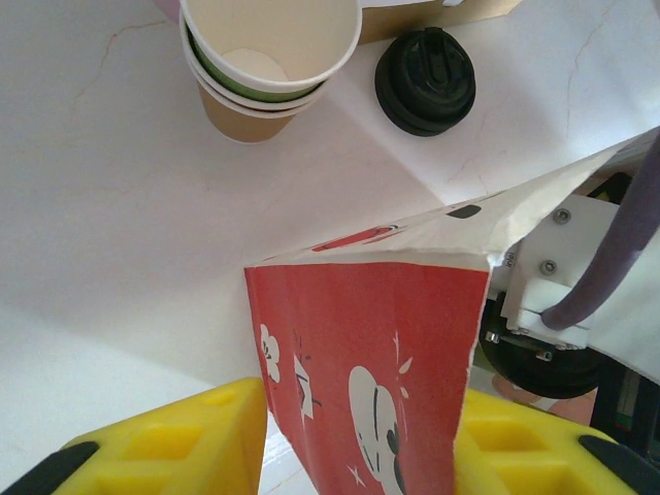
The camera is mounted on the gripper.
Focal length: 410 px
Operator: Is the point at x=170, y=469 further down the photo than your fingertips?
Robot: Yes.
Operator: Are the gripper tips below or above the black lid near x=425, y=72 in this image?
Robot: Below.
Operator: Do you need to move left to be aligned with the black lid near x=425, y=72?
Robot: No.
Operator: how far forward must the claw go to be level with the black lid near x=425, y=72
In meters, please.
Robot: Approx. 0.294 m.
